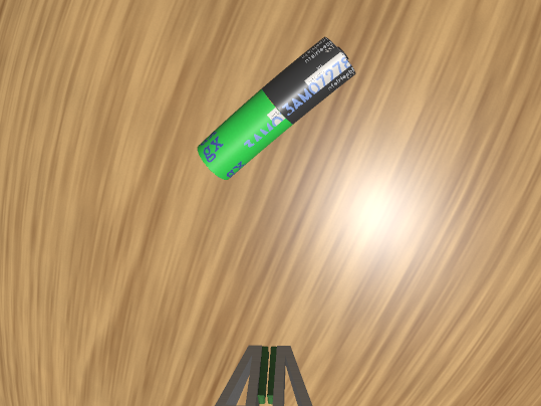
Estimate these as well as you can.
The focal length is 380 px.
The along-axis distance from the fingertips to the battery works out to 0.059 m.
In the gripper's forward direction, the gap from the tips to point [181, 79] measures 0.084 m.
Relative to the gripper, point [399, 18] is on the right.
To be in line with point [181, 79], the fingertips should slide 0.042 m to the left.
